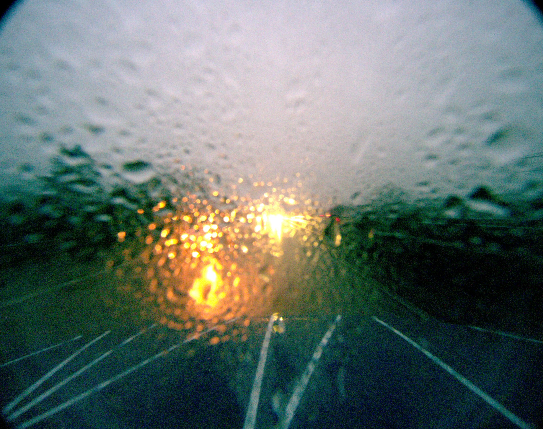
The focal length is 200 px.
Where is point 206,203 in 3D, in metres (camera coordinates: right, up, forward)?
(-13.99, 2.29, 42.78)

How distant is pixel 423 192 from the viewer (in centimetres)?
255

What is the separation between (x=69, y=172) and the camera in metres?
38.4

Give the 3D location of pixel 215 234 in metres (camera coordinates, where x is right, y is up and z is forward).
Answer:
(-2.62, -0.94, 9.19)

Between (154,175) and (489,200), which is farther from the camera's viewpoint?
(154,175)

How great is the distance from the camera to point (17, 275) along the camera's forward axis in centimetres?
634

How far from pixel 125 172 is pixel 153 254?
27780mm

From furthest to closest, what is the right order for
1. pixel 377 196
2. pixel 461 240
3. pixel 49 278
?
pixel 377 196
pixel 49 278
pixel 461 240

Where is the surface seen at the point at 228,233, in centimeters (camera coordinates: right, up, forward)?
(-252, -111, 1144)

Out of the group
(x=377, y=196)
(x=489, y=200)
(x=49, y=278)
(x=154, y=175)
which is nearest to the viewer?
(x=49, y=278)

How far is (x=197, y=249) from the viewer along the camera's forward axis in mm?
8692

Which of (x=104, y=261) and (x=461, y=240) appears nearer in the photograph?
(x=461, y=240)

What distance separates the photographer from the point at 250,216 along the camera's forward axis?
78.5m

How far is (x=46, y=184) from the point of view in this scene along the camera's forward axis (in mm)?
36270

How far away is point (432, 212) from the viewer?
1025 inches

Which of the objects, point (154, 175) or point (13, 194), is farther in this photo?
point (154, 175)

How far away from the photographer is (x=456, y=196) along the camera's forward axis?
74.4 metres

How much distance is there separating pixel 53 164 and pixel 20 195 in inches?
1004

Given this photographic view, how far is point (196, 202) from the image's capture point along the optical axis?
40349 mm

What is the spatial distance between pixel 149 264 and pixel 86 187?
49.2 meters

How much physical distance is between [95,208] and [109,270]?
9.73 metres

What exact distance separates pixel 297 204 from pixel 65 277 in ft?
24.1

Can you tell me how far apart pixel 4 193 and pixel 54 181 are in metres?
25.6
